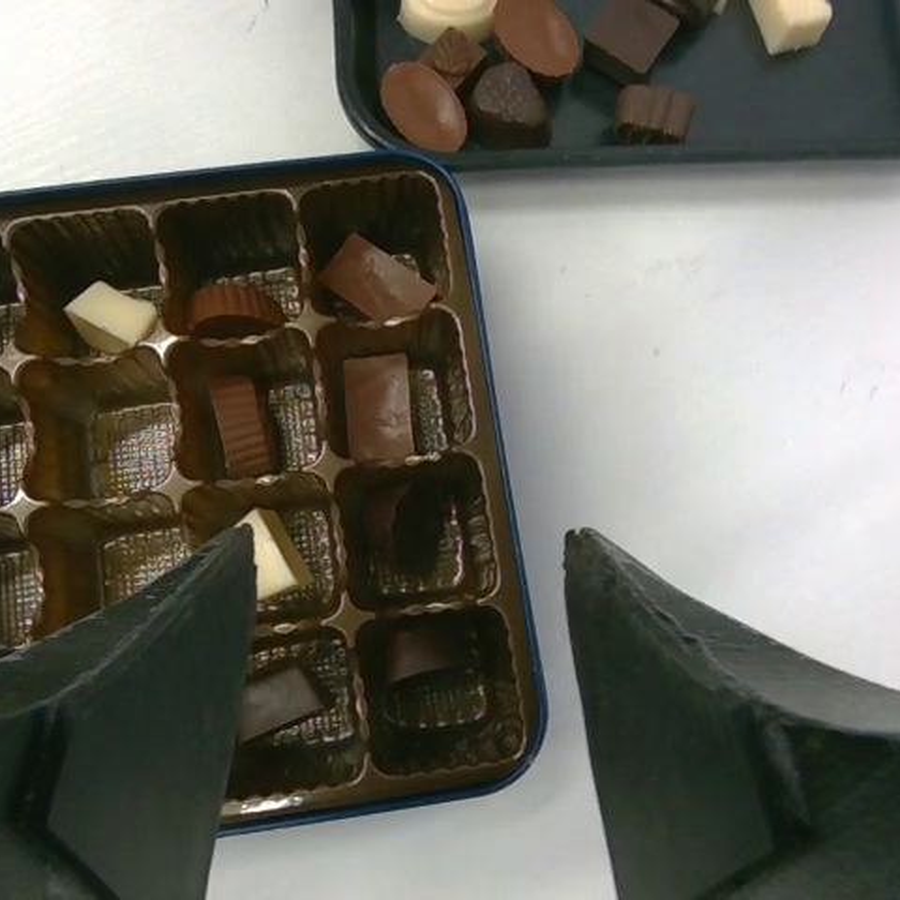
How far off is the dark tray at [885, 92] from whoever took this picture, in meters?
roughly 0.311 meters

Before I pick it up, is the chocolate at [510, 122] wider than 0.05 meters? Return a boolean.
false

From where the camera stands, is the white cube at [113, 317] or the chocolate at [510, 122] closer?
the white cube

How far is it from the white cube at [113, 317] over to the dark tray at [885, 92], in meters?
roughly 0.298 meters

